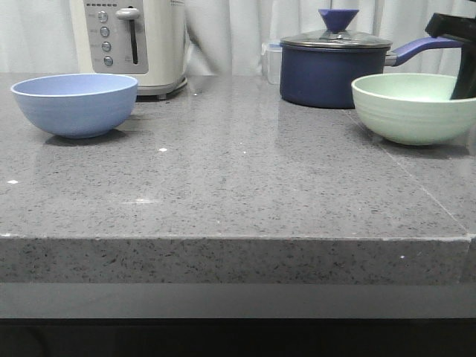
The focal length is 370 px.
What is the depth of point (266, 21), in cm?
83.3
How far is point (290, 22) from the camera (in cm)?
78.7
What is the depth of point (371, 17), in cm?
81.3
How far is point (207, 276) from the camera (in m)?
0.255
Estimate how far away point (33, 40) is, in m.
0.802
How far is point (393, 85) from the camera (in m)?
0.457
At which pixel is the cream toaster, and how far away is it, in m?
(142, 42), 0.543 m
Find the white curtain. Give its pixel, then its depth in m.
(223, 37), 0.837 m
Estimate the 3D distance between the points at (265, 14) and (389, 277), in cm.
72.8
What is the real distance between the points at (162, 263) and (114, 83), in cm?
31.6
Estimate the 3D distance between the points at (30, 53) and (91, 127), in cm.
56.5
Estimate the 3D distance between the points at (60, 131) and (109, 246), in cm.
20.2
